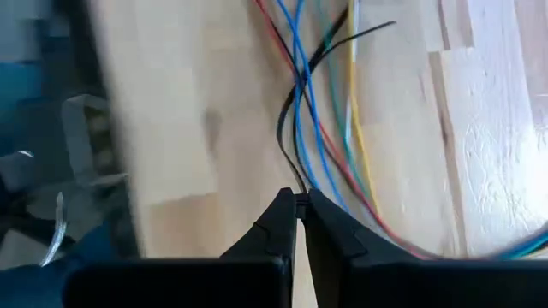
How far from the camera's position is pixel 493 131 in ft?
0.732

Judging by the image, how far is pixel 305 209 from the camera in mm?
90

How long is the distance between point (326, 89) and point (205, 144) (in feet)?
0.306

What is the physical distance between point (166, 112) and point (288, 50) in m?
0.093

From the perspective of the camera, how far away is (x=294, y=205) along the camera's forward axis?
8.6cm

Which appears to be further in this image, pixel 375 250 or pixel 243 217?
pixel 243 217

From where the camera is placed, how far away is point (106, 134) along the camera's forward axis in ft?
0.512

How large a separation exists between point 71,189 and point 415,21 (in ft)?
0.817

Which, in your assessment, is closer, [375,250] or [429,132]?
[375,250]

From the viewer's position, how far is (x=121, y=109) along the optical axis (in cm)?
17.5

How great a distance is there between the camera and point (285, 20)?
0.637 ft

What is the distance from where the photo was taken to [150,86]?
0.178 meters

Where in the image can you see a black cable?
(279, 129)

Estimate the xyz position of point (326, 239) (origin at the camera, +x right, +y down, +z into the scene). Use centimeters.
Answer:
(1.3, 2.1, 7.1)

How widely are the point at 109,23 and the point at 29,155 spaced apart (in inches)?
3.89

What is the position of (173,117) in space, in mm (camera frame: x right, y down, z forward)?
(-66, -25, 181)

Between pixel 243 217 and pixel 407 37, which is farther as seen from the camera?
pixel 407 37

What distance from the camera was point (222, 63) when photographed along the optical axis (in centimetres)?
18.6
